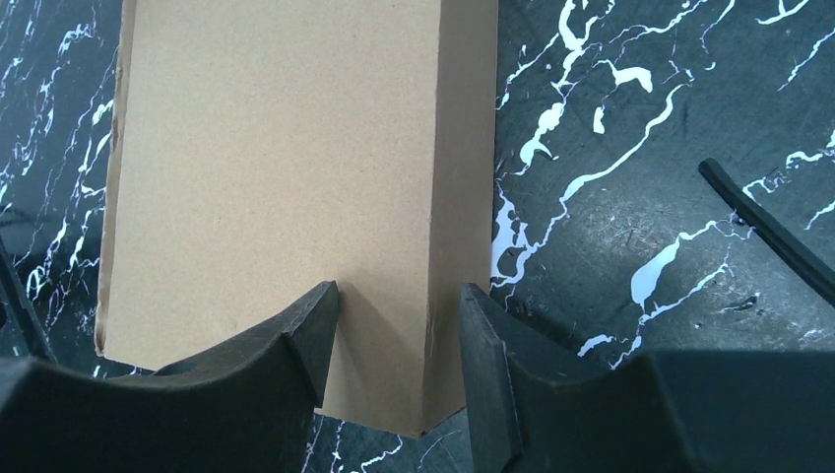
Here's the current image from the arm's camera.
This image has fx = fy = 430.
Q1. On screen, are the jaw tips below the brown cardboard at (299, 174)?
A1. Yes

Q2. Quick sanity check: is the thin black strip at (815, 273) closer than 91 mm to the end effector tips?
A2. No

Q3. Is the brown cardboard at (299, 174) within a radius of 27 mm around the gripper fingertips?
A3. No

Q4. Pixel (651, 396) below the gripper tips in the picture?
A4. Yes

